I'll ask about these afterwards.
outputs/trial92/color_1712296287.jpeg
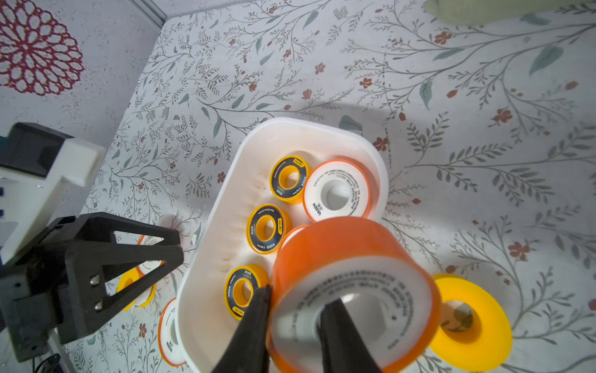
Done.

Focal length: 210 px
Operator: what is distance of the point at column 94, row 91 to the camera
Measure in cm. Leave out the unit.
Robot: 53.1
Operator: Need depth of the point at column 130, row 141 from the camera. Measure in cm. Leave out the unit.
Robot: 48.2
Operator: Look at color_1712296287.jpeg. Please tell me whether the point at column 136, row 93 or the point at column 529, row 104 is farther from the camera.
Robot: point at column 136, row 93
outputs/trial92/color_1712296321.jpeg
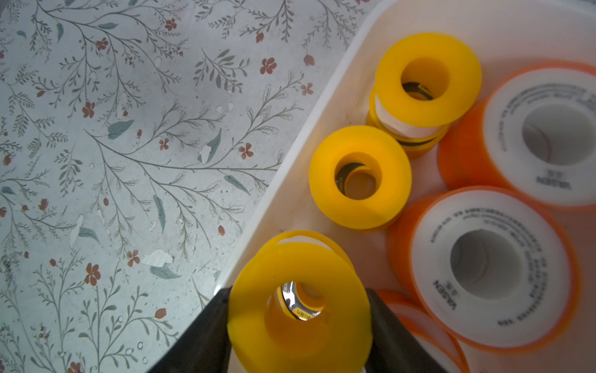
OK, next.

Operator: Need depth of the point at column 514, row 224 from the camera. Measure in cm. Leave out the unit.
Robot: 10.3
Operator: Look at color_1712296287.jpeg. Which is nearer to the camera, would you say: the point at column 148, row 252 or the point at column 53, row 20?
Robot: point at column 148, row 252
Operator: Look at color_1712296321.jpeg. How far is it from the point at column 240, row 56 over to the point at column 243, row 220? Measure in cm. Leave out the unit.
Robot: 15.3
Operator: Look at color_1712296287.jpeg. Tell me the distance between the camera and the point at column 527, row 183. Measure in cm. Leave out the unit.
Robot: 17.8
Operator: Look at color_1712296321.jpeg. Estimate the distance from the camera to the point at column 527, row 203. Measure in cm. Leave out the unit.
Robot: 10.2
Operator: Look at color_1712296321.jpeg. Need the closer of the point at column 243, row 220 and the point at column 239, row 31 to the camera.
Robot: point at column 243, row 220
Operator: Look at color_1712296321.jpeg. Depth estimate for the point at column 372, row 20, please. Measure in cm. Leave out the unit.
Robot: 11.9
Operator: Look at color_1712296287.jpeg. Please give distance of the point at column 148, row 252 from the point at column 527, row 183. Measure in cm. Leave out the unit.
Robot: 33.6
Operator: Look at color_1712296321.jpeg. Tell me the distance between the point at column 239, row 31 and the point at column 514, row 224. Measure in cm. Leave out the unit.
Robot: 25.9
